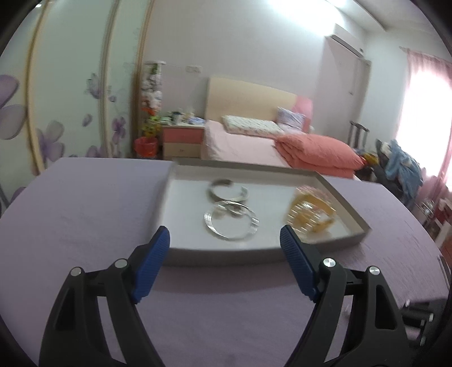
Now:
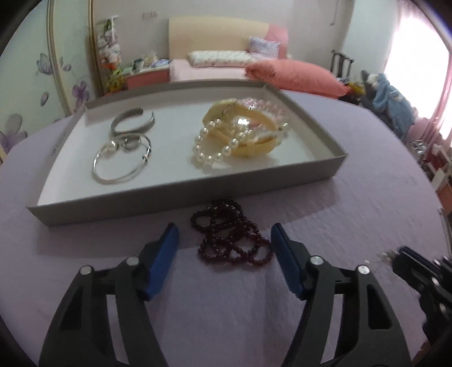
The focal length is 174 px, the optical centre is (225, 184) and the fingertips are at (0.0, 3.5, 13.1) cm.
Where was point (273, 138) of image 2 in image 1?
[332, 220]
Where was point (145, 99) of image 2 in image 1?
[228, 171]
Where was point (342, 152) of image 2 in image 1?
[368, 228]
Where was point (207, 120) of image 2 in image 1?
[292, 205]
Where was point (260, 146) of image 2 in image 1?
[325, 225]
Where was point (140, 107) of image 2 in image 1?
[229, 179]
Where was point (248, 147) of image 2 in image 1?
[320, 226]
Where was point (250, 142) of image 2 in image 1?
[321, 223]
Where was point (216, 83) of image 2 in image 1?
[282, 170]
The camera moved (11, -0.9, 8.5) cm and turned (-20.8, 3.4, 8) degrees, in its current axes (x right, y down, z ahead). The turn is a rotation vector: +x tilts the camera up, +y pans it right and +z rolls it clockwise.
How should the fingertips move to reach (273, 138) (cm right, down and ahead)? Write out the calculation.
In image 1: (332, 220)
Lens distortion: too large to triangulate
Depth: about 16.0 cm
Right of the camera: about 4.6 cm
Down from the camera: about -4.5 cm
Offset = (right, down, depth) - fingertips = (4.6, -4.5, 16.0) - (0.0, 3.5, 13.1) = (4.6, -8.0, 2.9) cm
Between the fingers? no
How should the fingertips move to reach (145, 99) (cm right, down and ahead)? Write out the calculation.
In image 1: (228, 171)
Lens distortion: too large to triangulate
Depth: about 23.3 cm
Right of the camera: about -12.8 cm
Down from the camera: about -13.6 cm
Offset = (right, down, depth) - fingertips = (-12.8, -13.6, 23.3) - (0.0, 3.5, 13.1) = (-12.8, -17.1, 10.2) cm
Between the fingers? no
